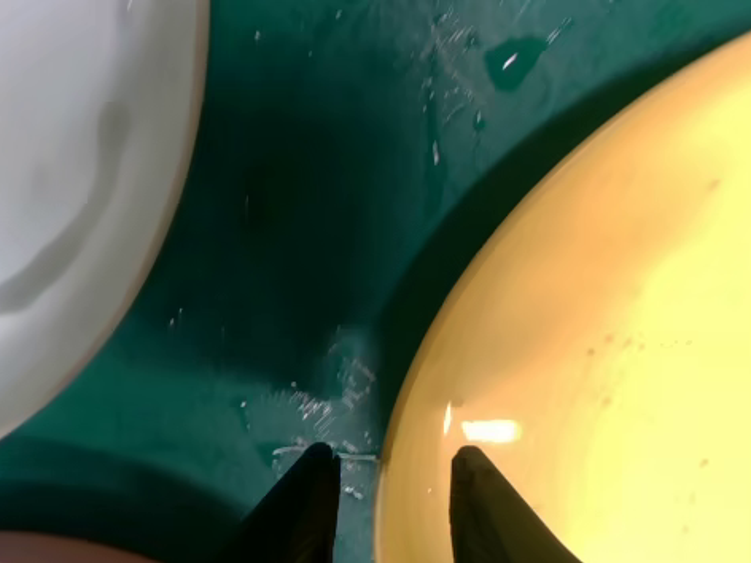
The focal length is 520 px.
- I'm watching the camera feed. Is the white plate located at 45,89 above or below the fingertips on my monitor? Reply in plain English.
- In the picture, the white plate located at 45,89 is above the fingertips.
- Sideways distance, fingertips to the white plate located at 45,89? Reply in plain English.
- To be in line with the white plate located at 45,89, the fingertips should slide 6 cm left.
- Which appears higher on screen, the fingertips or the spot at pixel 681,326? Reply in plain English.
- In the camera image, the spot at pixel 681,326 appears higher than the fingertips.
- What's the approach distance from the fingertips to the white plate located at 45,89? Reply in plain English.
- The white plate located at 45,89 lies ahead of the gripper tips, along the gripper axis, by 2 cm.
